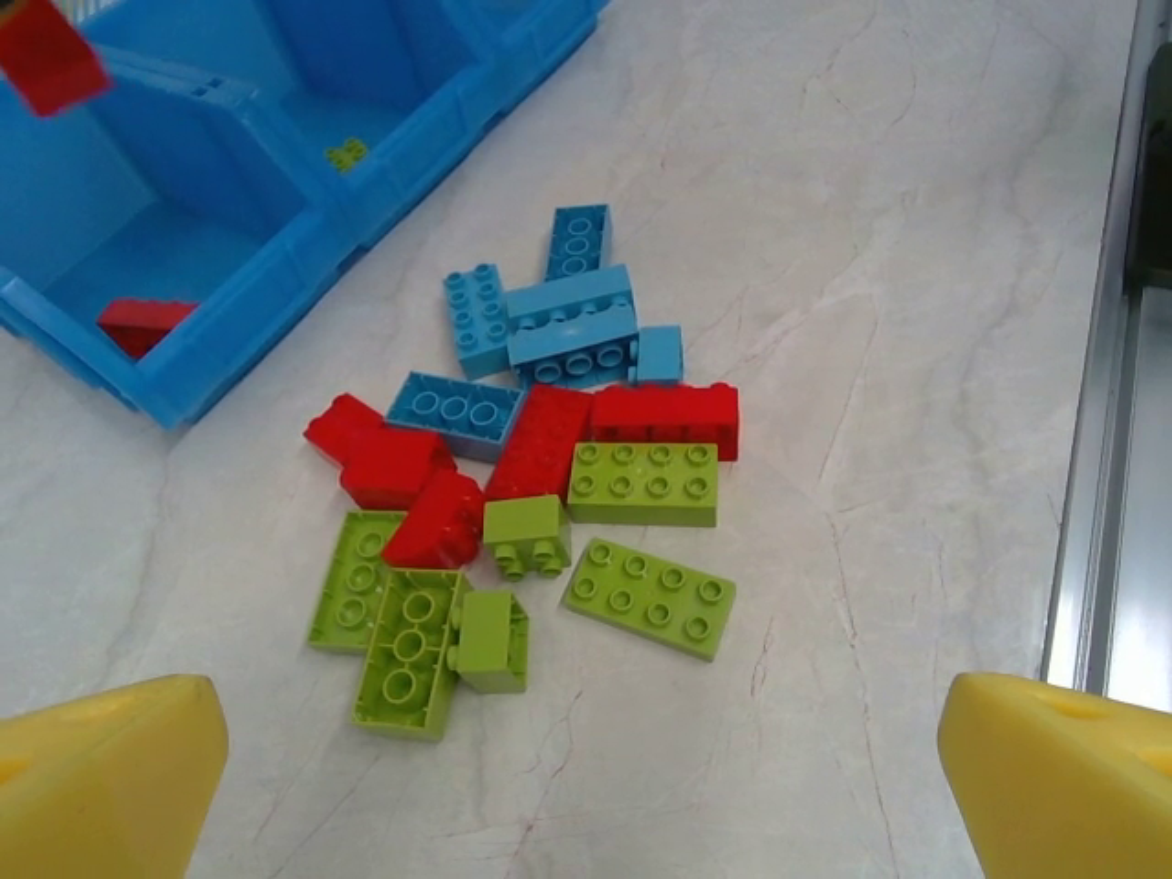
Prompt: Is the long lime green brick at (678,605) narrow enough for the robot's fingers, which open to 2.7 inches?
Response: yes

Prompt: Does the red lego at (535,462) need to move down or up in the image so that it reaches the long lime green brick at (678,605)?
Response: down

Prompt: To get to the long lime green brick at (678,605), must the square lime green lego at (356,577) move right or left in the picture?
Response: right

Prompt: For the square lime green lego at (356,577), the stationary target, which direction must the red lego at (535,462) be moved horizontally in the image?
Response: left

